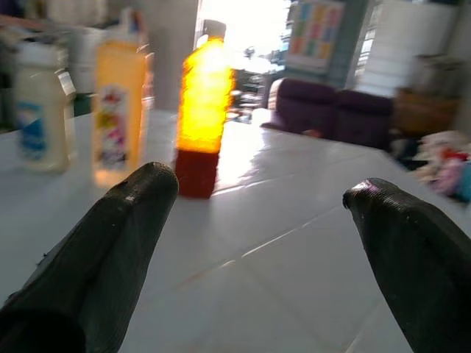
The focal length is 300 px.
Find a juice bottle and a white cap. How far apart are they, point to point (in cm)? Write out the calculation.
Juice bottle: at (118, 110), depth: about 30.1 cm
White cap: at (37, 54), depth: about 29.9 cm
Gap in the image plane: about 9.9 cm
Depth gap = 30.1 - 29.9 = 0.2 cm
Straight-line distance = sqrt(gap in the image plane^2 + depth gap^2) = sqrt(9.9^2 + 0.2^2) = 9.9 cm
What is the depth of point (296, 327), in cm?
19.1
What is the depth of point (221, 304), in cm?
19.8
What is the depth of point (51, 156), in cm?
33.5
